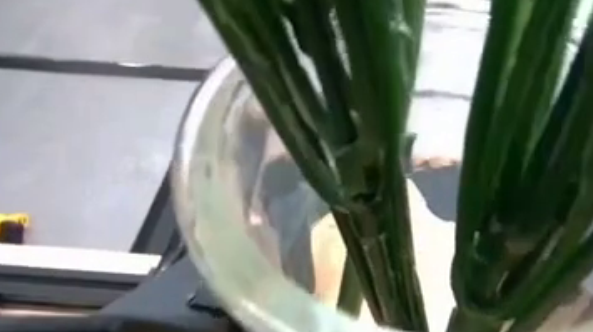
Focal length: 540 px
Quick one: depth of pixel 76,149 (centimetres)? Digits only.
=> 171.1
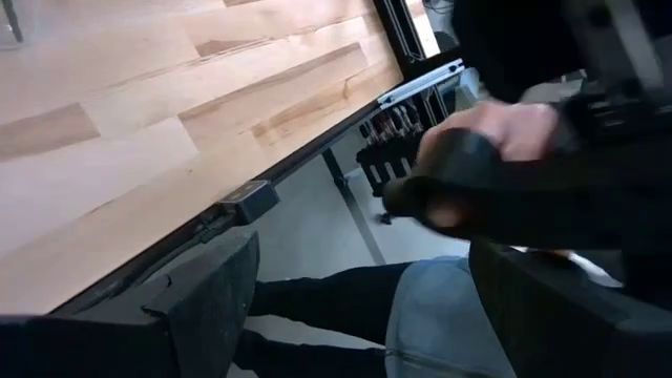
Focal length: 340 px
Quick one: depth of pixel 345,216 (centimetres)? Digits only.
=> 175.5
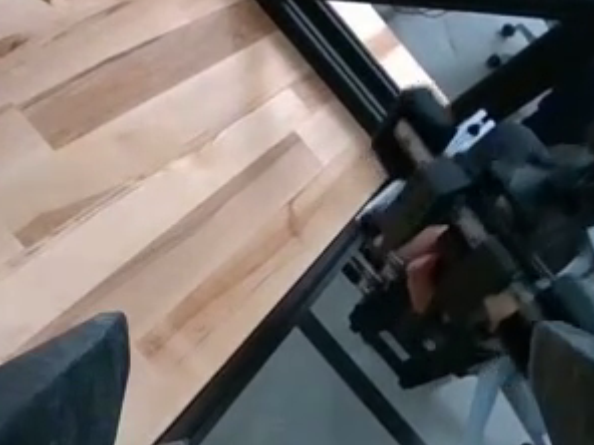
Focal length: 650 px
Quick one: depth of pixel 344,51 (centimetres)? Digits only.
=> 70.0
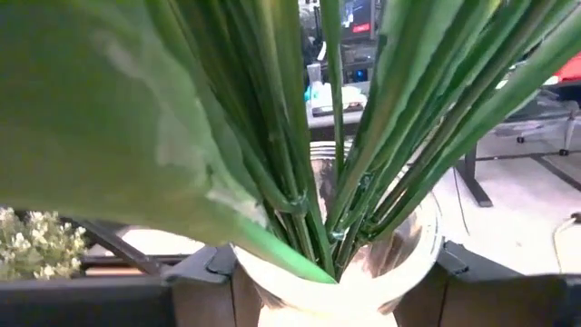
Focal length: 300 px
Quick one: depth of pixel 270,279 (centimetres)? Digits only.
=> 6.6
